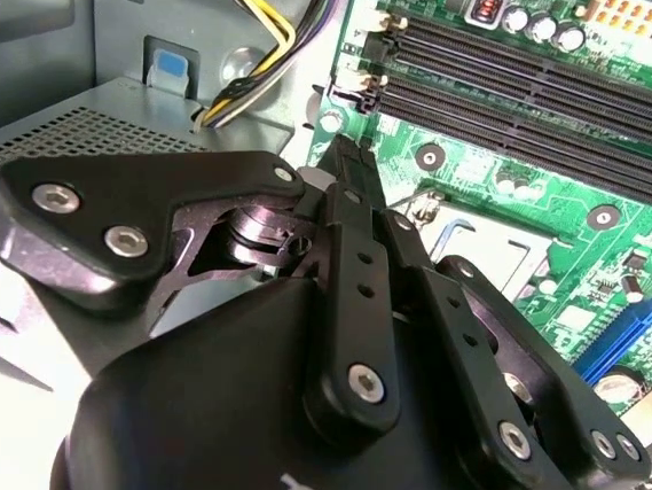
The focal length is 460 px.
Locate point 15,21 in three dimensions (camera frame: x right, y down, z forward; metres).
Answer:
(-0.112, -0.081, 0.159)

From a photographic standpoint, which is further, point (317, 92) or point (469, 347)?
point (317, 92)

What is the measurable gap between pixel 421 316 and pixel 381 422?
4.1cm

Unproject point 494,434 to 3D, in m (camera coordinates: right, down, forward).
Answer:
(0.027, 0.030, 0.073)

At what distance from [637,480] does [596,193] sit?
12.6cm

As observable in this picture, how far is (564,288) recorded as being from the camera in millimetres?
212

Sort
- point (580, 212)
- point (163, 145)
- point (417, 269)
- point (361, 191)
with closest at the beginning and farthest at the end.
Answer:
point (417, 269)
point (361, 191)
point (163, 145)
point (580, 212)

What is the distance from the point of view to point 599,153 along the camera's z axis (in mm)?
173

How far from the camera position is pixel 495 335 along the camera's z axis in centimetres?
11.9

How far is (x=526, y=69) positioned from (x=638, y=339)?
0.14 metres

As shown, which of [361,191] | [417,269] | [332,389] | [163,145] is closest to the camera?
[332,389]

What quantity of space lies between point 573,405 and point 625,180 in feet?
0.37

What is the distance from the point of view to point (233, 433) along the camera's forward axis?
0.198 feet

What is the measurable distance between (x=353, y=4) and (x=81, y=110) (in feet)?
0.36

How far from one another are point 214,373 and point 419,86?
0.14 m

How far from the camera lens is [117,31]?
0.646 feet

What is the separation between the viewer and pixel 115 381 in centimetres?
5.9

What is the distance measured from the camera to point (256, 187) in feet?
0.36

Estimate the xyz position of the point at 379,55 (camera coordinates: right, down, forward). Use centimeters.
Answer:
(1.8, -6.3, 15.4)

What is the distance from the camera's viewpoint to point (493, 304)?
123 millimetres

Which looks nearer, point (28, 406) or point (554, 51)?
point (28, 406)

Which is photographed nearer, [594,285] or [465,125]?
[465,125]

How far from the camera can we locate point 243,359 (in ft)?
0.23
